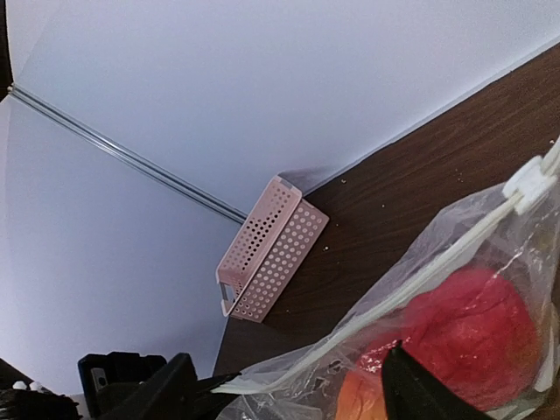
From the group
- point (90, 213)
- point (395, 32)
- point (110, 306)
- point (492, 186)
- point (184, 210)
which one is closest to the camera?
point (492, 186)

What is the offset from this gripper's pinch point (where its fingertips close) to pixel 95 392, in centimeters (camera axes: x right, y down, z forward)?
(-12.1, 6.3, 4.5)

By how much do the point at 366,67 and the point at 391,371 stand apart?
46.9 cm

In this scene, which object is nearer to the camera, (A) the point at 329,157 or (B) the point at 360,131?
(B) the point at 360,131

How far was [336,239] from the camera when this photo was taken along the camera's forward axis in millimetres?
534

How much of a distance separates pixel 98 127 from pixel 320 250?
0.711 metres

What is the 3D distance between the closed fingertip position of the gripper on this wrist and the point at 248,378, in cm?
5.4

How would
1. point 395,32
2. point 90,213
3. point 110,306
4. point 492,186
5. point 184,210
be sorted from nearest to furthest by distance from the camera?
1. point 492,186
2. point 395,32
3. point 110,306
4. point 90,213
5. point 184,210

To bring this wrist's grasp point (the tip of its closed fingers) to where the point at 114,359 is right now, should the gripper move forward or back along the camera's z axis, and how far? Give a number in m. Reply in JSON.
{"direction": "forward", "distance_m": 0.073}

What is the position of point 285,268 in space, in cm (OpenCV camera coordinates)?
(0.3, 11.7, 57.4)

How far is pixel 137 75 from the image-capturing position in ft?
1.825

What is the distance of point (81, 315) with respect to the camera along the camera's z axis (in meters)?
0.582

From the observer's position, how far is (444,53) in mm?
376

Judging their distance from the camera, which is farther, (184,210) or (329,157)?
(184,210)

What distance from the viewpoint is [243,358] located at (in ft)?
1.930

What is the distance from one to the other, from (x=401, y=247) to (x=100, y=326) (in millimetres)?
697

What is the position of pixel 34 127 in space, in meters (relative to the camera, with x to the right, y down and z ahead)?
(-0.739, -0.239, 0.639)

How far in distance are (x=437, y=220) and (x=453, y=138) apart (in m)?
0.142

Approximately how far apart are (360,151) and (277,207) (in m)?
0.256

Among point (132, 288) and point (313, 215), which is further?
point (132, 288)

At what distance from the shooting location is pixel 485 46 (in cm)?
33.9

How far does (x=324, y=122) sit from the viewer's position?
567 mm

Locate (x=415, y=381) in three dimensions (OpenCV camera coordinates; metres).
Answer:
(0.040, 0.053, 0.073)

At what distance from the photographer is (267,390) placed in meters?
0.119

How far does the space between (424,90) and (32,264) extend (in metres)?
0.936

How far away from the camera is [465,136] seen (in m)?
0.371

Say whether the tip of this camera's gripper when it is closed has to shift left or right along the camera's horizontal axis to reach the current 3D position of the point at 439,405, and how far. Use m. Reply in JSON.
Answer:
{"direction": "right", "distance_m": 0.039}
